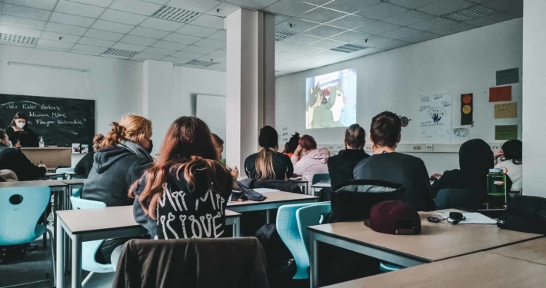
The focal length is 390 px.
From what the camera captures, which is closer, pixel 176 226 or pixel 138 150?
pixel 176 226

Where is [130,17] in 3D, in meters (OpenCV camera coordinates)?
(-1.90, -1.69, 5.17)

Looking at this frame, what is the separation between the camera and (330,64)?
780cm

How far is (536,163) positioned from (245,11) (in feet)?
12.8

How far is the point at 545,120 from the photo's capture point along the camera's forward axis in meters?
1.98

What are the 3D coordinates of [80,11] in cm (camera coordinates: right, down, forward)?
(-247, -170, 499)

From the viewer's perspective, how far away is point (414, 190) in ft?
6.68

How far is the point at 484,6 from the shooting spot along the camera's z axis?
4.77 meters

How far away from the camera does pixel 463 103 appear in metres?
5.80

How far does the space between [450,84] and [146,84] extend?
5471mm

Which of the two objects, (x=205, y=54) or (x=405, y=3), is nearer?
(x=405, y=3)

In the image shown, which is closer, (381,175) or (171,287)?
(171,287)

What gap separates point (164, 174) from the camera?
5.25 feet

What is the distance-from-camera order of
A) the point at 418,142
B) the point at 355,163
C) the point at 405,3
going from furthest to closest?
1. the point at 418,142
2. the point at 405,3
3. the point at 355,163

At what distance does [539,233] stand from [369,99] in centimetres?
579

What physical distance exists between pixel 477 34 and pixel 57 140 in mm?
7156

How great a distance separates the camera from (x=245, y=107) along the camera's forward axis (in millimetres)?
5152

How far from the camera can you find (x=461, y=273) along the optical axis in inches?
40.4

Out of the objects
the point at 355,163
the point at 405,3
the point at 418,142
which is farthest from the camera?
the point at 418,142

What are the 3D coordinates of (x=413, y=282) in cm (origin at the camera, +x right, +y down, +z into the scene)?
(35, 34, 96)

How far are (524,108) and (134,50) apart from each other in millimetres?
6332

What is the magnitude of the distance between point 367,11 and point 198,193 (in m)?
4.13

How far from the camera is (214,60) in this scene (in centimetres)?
761
